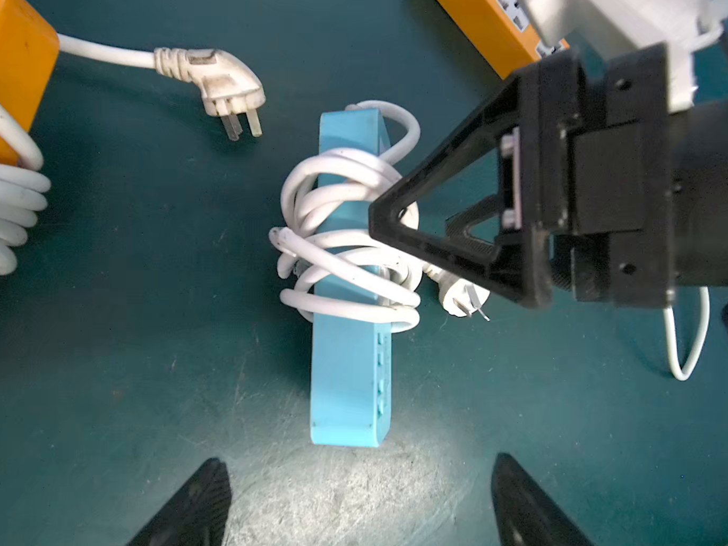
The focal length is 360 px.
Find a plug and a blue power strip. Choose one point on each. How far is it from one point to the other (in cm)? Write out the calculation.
Plug: at (228, 83), depth ≈ 18.8 cm
Blue power strip: at (351, 346), depth ≈ 15.3 cm
Difference across the image ≈ 13.9 cm
Depth difference = 18.8 - 15.3 = 3.5 cm
Straight-line distance = √(difference across the image² + depth difference²) = √(13.9² + 3.5²) = 14.3 cm
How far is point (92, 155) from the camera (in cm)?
18.8
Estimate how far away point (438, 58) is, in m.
0.288
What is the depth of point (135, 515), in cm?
17.7
